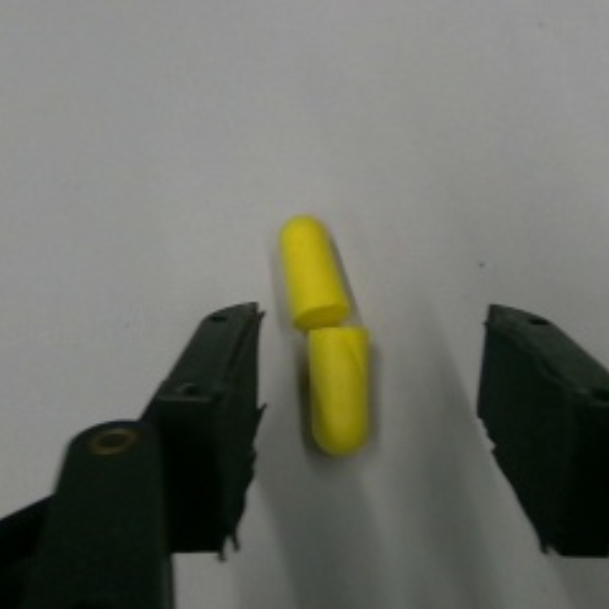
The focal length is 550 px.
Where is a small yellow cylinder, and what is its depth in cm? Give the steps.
Location: (310, 272)
Edges: (284, 277), (336, 266)
Apparent span = sqrt((336 - 284)^2 + (277 - 266)^2) = 53 px
Real span ≈ 1.1 cm
Depth = focal length * real span / apparent span = 550 * 1.1 / 53 = 11.4 cm
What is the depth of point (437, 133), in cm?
13.6
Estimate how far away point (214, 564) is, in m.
0.105
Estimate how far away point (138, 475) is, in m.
0.058
